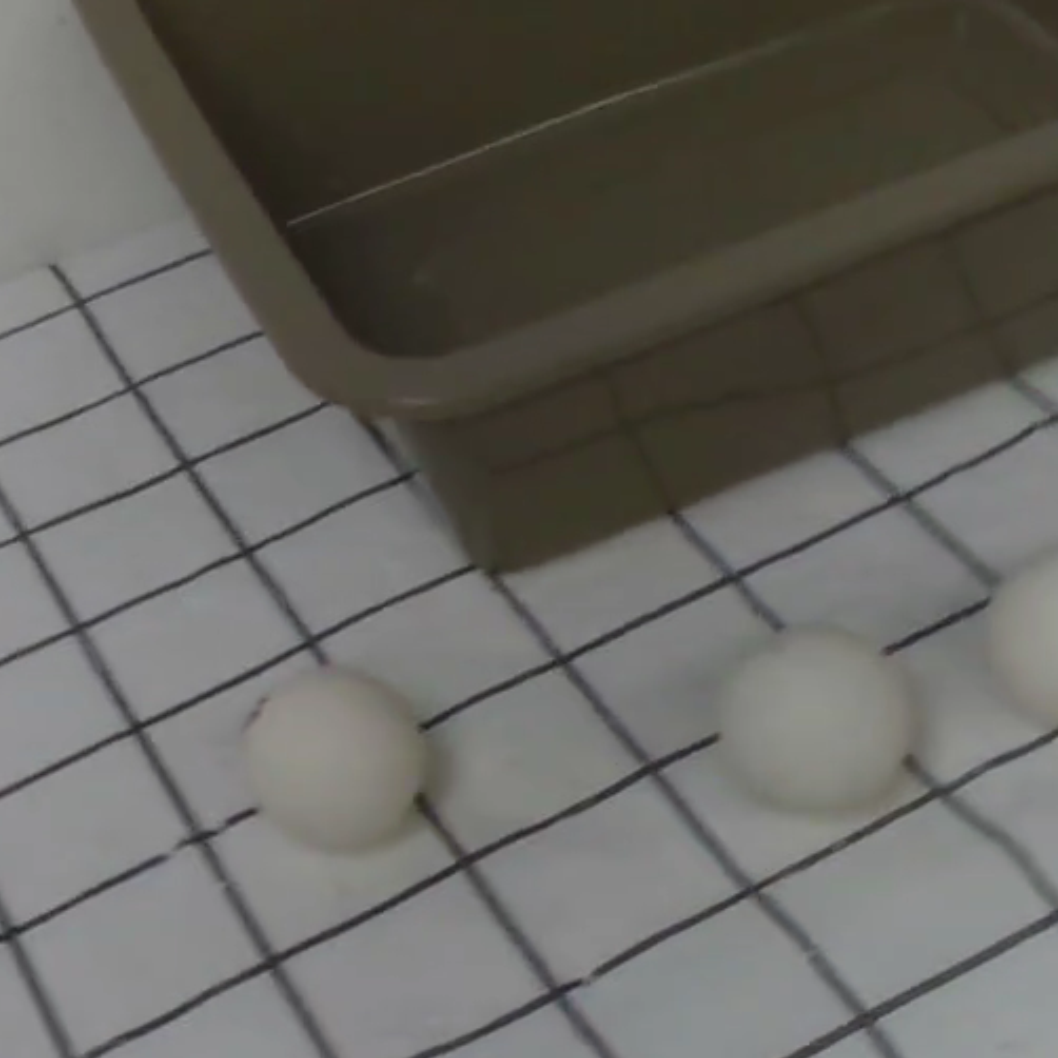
Input: Which way must the ball at pixel [818, 702] move to reach the box at pixel [633, 239], left or right?
Output: left
Input: Does the ball at pixel [818, 702] come in wider than 2.9 inches? True or false?
Output: false
Input: To get to the box at pixel [633, 239], does the ball at pixel [818, 702] need to travel up or down in the frame?
Output: up
